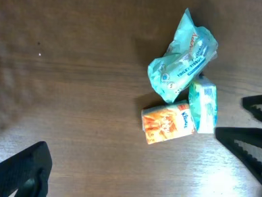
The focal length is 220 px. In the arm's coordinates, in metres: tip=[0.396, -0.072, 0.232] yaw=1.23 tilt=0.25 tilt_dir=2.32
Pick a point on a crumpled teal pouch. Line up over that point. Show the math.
Crumpled teal pouch: at (181, 65)
Going straight down, the gripper lands at: (140, 61)
Gap right in the picture: about 0.053 m
Gap up in the picture: about 0.001 m
Picture right, in the arm's axes = (cos(yaw), sin(yaw)) = (cos(1.23), sin(1.23)) = (0.334, 0.942)
Picture up, in the arm's axes = (-sin(yaw), cos(yaw)) = (-0.942, 0.334)
Move = gap right * picture right + gap up * picture up = 0.053 * (0.334, 0.942) + 0.001 * (-0.942, 0.334) = (0.017, 0.050) m
Goal = tip + move = (0.396, -0.072) + (0.017, 0.050) = (0.413, -0.022) m
Length of the move = sqrt(0.017^2 + 0.050^2) = 0.053 m
Lined up before moving (within 0.02 m)? 0.053 >= 0.02, so no
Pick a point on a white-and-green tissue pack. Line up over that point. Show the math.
White-and-green tissue pack: at (203, 108)
Going straight down, the gripper lands at: (140, 61)
Gap right in the picture: about 0.085 m
Gap up in the picture: about -0.060 m
Picture right, in the arm's axes = (cos(yaw), sin(yaw)) = (cos(1.23), sin(1.23)) = (0.334, 0.942)
Picture up, in the arm's axes = (-sin(yaw), cos(yaw)) = (-0.942, 0.334)
Move = gap right * picture right + gap up * picture up = 0.085 * (0.334, 0.942) + (-0.060) * (-0.942, 0.334) = (0.085, 0.060) m
Goal = tip + move = (0.396, -0.072) + (0.085, 0.060) = (0.481, -0.012) m
Length of the move = sqrt(0.085^2 + 0.060^2) = 0.104 m
Lined up before moving (within 0.02 m)? 0.104 >= 0.02, so no
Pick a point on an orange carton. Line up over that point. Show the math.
Orange carton: at (166, 125)
Going straight down, the gripper lands at: (140, 61)
Gap right in the picture: about 0.038 m
Gap up in the picture: about -0.094 m
Picture right, in the arm's axes = (cos(yaw), sin(yaw)) = (cos(1.23), sin(1.23)) = (0.334, 0.942)
Picture up, in the arm's axes = (-sin(yaw), cos(yaw)) = (-0.942, 0.334)
Move = gap right * picture right + gap up * picture up = 0.038 * (0.334, 0.942) + (-0.094) * (-0.942, 0.334) = (0.101, 0.004) m
Goal = tip + move = (0.396, -0.072) + (0.101, 0.004) = (0.497, -0.068) m
Length of the move = sqrt(0.101^2 + 0.004^2) = 0.101 m
Lined up before moving (within 0.02 m)? 0.101 >= 0.02, so no
